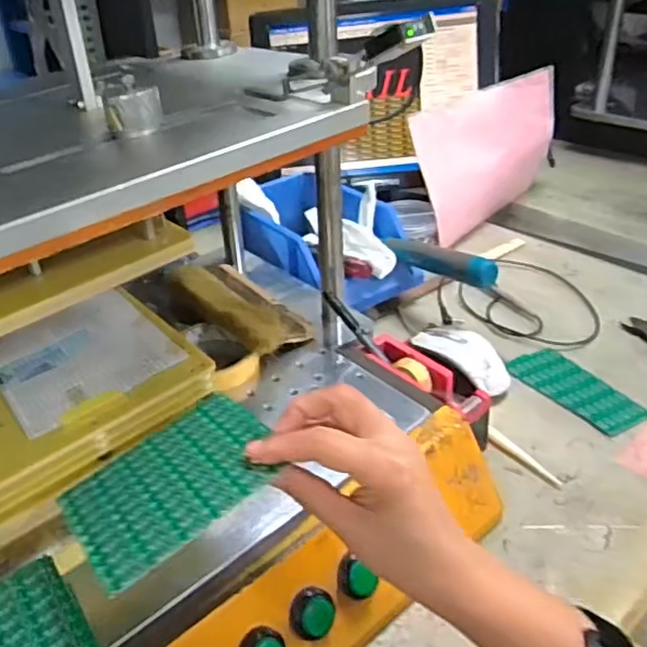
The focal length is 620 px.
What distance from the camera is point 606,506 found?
0.574 m

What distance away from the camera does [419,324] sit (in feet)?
2.580

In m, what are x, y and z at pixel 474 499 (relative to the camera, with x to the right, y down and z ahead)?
(0.114, 0.136, 0.537)

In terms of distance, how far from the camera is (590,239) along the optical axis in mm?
1008

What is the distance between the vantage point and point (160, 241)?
0.403 m

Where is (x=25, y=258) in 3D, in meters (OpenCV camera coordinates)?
(-0.160, -0.036, 0.304)

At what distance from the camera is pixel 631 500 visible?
0.573 m

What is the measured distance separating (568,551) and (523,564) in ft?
0.131

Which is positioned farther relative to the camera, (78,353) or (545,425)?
(545,425)

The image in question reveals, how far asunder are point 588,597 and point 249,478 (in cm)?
29.6

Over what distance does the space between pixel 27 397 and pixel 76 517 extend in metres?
0.123

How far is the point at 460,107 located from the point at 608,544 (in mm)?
564

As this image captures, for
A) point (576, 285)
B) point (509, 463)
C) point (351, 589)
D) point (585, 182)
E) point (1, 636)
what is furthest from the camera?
point (585, 182)

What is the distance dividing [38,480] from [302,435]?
0.188 m

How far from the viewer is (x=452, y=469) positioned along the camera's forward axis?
52.7 centimetres

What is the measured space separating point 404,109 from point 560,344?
0.401 meters

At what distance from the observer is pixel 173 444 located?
394 mm

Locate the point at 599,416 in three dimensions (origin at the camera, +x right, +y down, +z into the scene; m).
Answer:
(0.256, 0.082, 0.652)

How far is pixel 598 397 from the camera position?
67.7 cm

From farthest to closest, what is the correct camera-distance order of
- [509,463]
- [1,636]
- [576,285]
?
[576,285]
[509,463]
[1,636]

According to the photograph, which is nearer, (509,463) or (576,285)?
(509,463)

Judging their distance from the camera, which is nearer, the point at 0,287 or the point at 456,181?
the point at 0,287

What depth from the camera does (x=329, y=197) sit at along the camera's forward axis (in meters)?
0.576
